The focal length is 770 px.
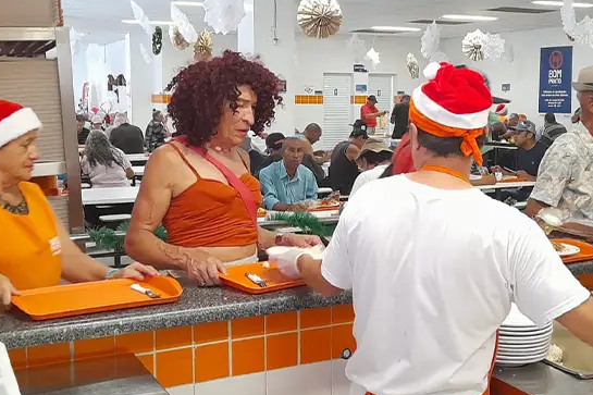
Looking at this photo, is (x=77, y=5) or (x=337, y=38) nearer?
(x=77, y=5)

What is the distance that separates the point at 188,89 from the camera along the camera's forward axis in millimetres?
3147

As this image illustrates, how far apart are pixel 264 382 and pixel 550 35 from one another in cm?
1818

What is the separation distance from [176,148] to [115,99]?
21902 millimetres

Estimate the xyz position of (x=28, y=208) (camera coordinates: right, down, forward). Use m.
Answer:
(-0.85, 0.04, 2.52)

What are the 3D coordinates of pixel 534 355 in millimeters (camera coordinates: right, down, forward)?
(740, 490, 2363)

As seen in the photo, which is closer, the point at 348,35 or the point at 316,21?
the point at 316,21

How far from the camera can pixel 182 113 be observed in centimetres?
315

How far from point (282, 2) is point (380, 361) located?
1228 cm

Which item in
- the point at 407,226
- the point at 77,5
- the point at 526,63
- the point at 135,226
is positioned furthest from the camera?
the point at 526,63

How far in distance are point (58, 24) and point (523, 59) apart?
1795 cm

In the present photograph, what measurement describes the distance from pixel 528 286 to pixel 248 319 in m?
0.89

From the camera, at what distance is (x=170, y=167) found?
2.97 m

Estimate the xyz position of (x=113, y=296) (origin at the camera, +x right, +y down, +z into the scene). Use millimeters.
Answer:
(-525, 286, 2266)

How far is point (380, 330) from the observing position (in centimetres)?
197

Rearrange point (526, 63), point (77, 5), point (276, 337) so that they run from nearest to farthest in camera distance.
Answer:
point (276, 337) → point (77, 5) → point (526, 63)

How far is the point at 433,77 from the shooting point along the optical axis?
79.9 inches

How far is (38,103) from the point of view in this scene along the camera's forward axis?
11.3 feet

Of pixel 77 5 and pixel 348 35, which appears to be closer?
pixel 77 5

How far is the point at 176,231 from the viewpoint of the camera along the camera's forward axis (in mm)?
3027

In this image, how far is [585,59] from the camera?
17778 millimetres

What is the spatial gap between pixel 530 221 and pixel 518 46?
1908cm

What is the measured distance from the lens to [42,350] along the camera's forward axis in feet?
6.97
